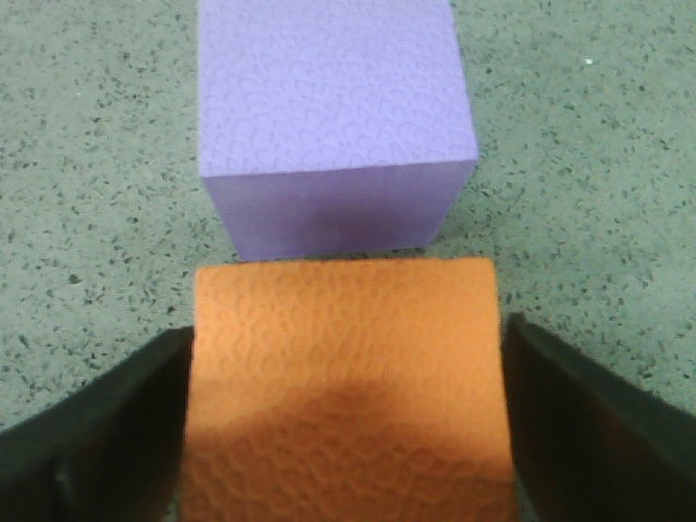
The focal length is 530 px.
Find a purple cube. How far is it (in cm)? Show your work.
Position in the image: (337, 147)
Edges: (200, 130), (473, 130)
Apparent span = 473 - 200 = 273 px
True span ≈ 6.0 cm
Depth = focal length × true span / apparent span = 530 × 6.0 / 273 = 11.6 cm
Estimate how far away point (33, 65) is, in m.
0.189
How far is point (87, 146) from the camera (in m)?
0.179
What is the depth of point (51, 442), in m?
0.067
